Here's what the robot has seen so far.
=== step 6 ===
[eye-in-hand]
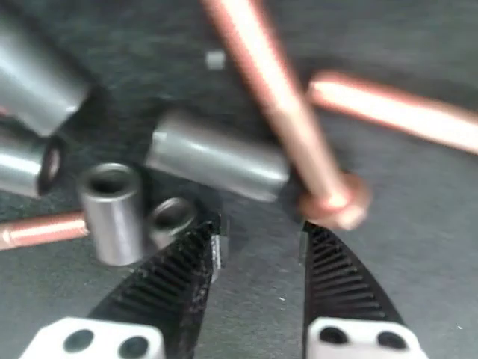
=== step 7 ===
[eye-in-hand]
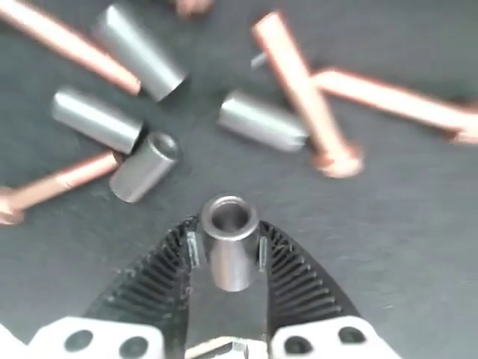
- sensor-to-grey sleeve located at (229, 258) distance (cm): 12
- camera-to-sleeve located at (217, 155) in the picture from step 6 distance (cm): 9
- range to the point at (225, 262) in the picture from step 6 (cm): 12
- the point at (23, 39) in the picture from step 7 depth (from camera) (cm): 14
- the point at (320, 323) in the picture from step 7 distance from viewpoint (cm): 8
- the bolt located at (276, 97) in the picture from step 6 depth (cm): 8
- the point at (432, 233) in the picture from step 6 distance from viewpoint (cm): 13
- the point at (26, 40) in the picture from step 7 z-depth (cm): 14
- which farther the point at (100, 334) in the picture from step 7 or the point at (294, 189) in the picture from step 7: point at (294, 189) in the picture from step 7
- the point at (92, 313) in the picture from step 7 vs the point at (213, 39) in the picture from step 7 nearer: point at (92, 313) in the picture from step 7
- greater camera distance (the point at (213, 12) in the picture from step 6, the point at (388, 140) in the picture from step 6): point at (388, 140) in the picture from step 6
